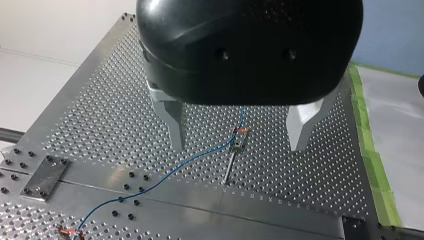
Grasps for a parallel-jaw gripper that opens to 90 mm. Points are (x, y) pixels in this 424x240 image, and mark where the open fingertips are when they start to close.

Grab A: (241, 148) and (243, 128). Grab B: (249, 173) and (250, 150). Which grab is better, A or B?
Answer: A

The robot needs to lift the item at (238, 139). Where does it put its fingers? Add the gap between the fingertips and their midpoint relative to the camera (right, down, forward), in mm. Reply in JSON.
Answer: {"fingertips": [[227, 137], [250, 141]], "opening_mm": 44, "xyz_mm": [44, 19, 562]}

